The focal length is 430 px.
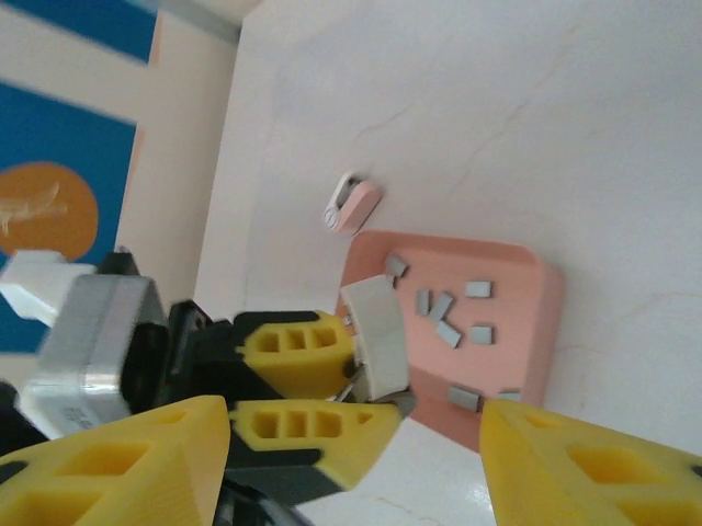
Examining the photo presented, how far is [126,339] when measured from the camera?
0.399 ft

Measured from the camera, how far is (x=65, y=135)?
0.70 m

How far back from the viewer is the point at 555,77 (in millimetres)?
304

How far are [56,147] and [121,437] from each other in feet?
2.60

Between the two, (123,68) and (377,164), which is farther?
(123,68)

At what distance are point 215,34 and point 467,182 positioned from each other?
2.390ft

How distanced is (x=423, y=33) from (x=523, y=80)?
139mm

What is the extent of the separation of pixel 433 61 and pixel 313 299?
27.3cm

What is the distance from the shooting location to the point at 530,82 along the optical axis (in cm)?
31.9

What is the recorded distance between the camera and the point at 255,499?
178 mm

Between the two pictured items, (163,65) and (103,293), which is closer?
(103,293)

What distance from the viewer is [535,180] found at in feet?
1.00

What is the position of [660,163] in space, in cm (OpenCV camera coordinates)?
(18.0, -5.7, 24.6)

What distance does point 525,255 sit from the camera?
0.28 meters

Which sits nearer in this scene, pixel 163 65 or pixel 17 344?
pixel 17 344

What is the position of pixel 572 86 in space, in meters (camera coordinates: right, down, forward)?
(0.153, -0.122, 0.293)

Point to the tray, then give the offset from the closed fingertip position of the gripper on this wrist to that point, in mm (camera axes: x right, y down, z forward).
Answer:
(527,279), offset (121, -22, 201)

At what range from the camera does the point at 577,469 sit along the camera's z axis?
62 mm
